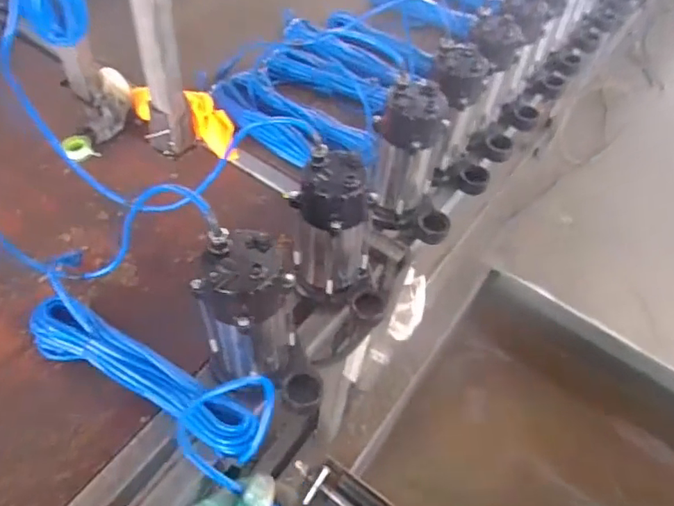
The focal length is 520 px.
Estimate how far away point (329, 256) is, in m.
0.685
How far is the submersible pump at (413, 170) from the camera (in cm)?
83.5
